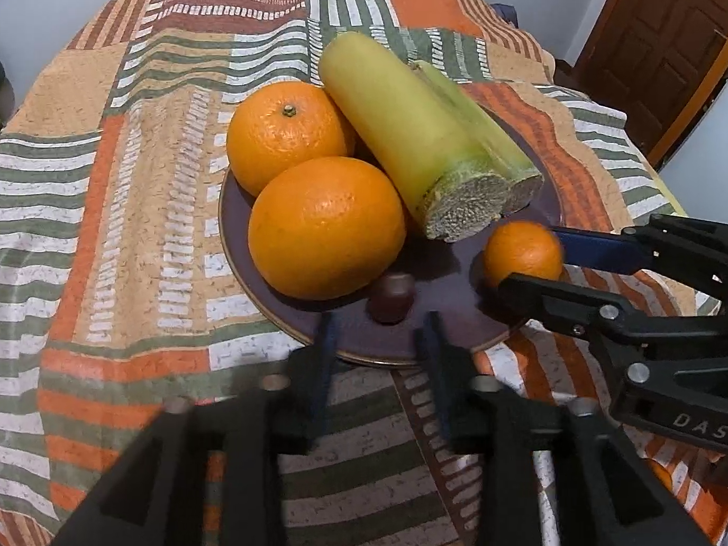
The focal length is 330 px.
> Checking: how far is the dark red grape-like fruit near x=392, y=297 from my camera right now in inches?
5.0 in
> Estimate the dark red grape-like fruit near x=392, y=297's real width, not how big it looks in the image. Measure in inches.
0.7 in
